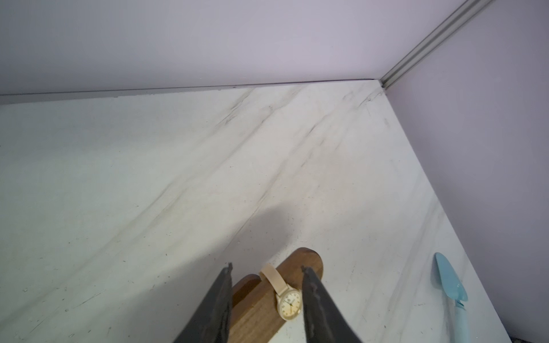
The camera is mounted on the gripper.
Input: How much should the hand move in the plane perpendicular to the gripper's axis to point right at the beige watch near (288,295)? Answer in a sentence.
Output: To face the beige watch near (288,295) head-on, the hand should translate 0.022 metres to the right and 0.135 metres down.
Input: find the forward offset of the beige watch near (288,295) from the fingertips along the gripper's pointing direction
Answer in a sentence.
Output: The beige watch near (288,295) lies ahead of the gripper tips, along the gripper axis, by 0.075 metres.
